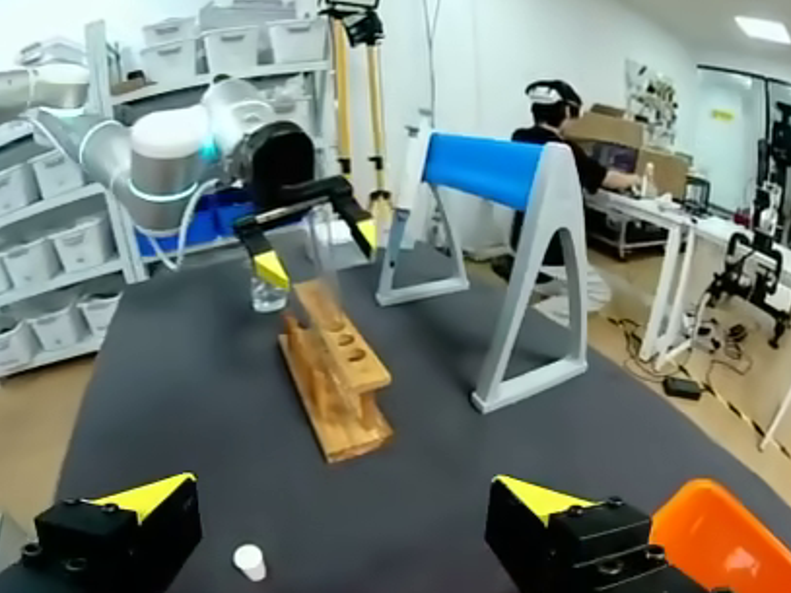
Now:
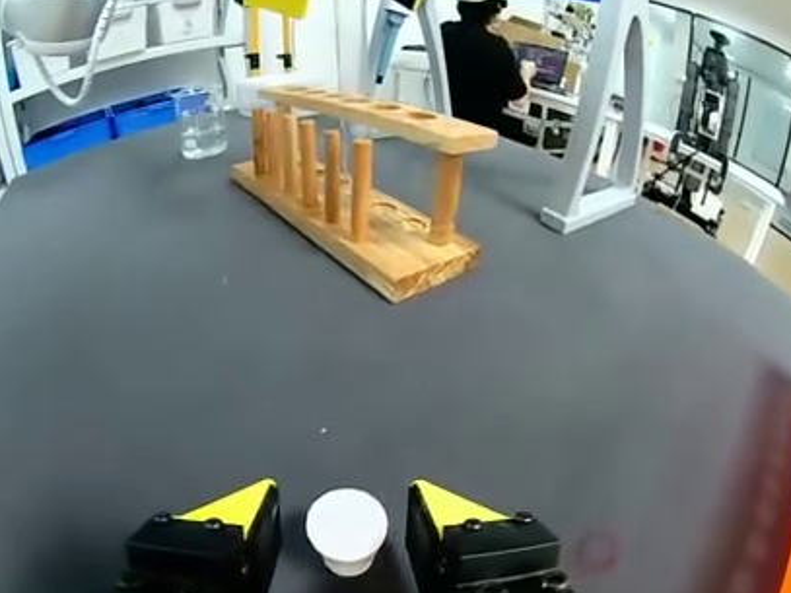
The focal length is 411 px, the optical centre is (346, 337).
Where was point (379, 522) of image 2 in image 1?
[254, 560]
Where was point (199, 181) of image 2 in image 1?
[256, 338]
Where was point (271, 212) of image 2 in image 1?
[289, 379]
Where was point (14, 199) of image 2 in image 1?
[125, 310]
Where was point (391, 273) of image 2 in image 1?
[327, 447]
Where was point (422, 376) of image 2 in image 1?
[320, 507]
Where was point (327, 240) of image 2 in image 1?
[309, 411]
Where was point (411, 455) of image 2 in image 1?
[295, 542]
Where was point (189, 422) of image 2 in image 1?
[210, 507]
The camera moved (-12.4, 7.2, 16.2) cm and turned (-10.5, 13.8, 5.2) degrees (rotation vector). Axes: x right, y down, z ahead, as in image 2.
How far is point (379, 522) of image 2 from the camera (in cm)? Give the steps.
Match in image 1: (254, 560)
Lens distortion: too large to triangulate
Depth by eye: about 10.0 cm
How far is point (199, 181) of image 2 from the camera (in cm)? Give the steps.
Match in image 1: (256, 338)
Lens distortion: too large to triangulate
Depth by eye: about 37.0 cm
